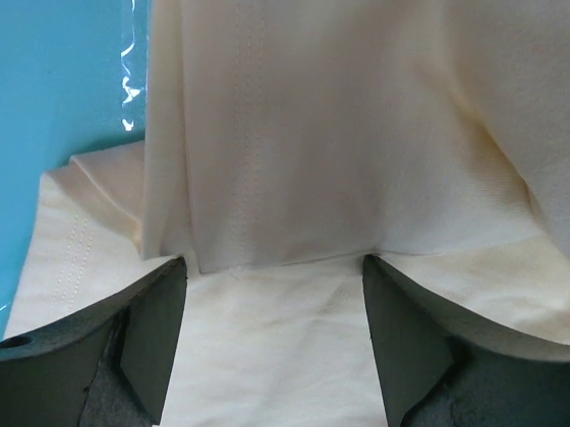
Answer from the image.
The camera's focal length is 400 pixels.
[request] Depth estimate for the surface at (53, 65), please. Use millimeters. Tell me briefly.
[reply] Around 119 millimeters.
[request] Range to the surface at (411, 255)? Use millimeters. Tell me briefly.
[reply] 145 millimeters or so.
[request] How far does the camera sit from the surface at (378, 183)? Use millimeters. Answer in a sentence.
[reply] The depth is 128 millimeters.
